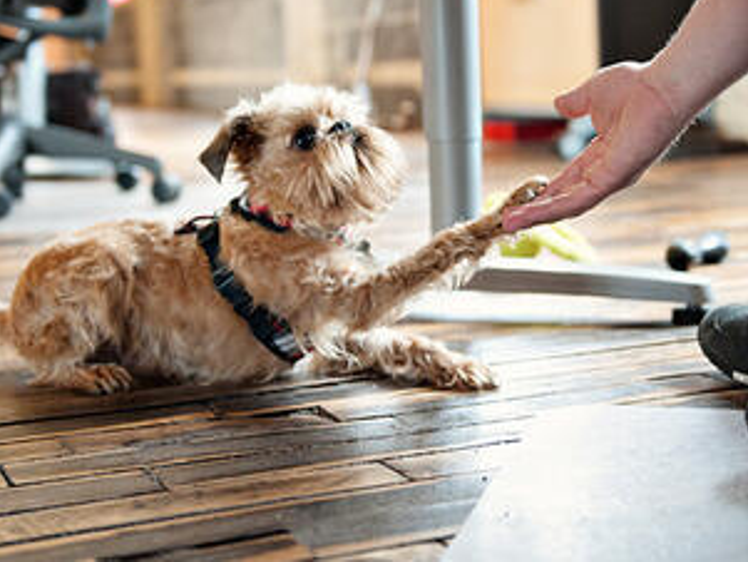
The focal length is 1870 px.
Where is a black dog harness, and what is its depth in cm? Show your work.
Location: (237, 289)
Edges: (205, 217), (287, 361)
Apparent span = sqrt((287 - 205)^2 + (361 - 217)^2) = 166 px
True span: about 15.4 cm
Distance = focal length * true span / apparent span = 1870 * 15.4 / 166 = 173.5 cm
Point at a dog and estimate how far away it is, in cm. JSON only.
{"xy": [249, 269], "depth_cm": 172.9}
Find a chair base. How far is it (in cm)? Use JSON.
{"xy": [3, 162], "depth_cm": 320.8}
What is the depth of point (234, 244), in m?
1.738
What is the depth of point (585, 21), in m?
3.780
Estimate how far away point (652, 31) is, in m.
3.817
